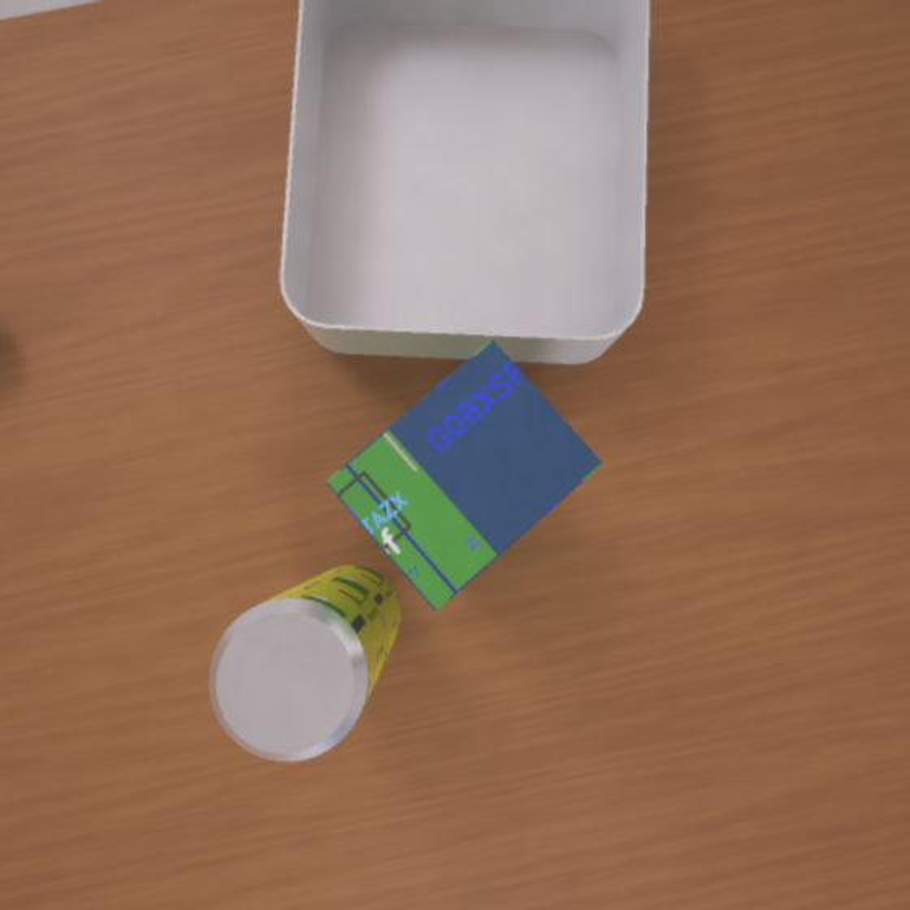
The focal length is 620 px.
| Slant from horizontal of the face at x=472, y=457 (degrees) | 0 degrees |
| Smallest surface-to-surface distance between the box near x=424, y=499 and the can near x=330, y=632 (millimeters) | 26 mm |
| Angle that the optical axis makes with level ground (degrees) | 85 degrees |
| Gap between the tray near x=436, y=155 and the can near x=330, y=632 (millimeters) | 116 mm |
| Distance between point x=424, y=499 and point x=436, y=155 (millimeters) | 243 mm |
